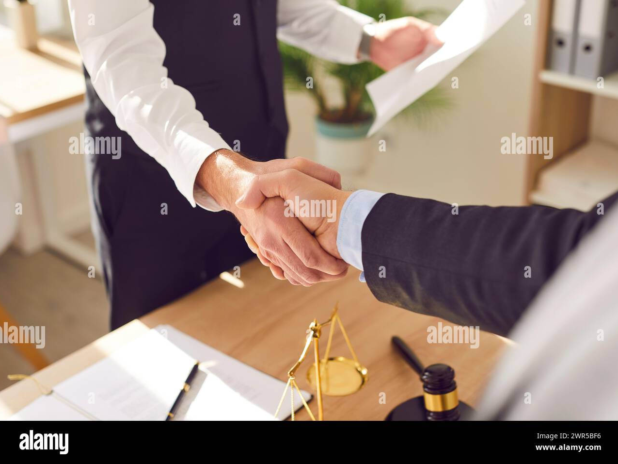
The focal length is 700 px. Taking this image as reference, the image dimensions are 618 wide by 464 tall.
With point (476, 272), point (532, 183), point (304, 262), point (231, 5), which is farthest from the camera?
point (532, 183)

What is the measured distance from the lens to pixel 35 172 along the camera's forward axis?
306 centimetres

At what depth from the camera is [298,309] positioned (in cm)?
125

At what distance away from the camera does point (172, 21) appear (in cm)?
135

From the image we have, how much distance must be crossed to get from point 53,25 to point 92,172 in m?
1.82

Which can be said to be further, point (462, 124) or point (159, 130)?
point (462, 124)

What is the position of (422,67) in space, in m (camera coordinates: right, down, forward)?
(0.20, -0.30, 1.26)

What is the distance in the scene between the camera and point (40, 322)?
8.85 feet

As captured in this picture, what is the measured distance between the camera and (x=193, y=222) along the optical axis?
5.00 ft

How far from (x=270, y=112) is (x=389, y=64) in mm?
281

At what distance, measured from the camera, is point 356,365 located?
1.10 m

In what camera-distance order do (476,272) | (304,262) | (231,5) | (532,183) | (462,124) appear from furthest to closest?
(462,124)
(532,183)
(231,5)
(304,262)
(476,272)

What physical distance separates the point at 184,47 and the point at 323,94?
65.5 inches

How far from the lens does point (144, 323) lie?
1.24 metres

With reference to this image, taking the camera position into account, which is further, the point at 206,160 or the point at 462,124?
the point at 462,124

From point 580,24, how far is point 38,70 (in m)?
1.85

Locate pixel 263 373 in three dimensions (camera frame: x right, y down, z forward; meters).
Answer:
(-0.07, 0.22, 1.11)

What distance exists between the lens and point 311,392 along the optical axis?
1064 millimetres

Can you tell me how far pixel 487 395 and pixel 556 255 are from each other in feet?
0.62

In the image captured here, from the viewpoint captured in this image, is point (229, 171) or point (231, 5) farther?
point (231, 5)

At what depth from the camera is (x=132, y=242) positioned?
1481mm

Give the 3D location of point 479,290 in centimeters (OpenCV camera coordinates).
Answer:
(19, 7, 80)

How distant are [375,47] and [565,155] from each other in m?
1.27
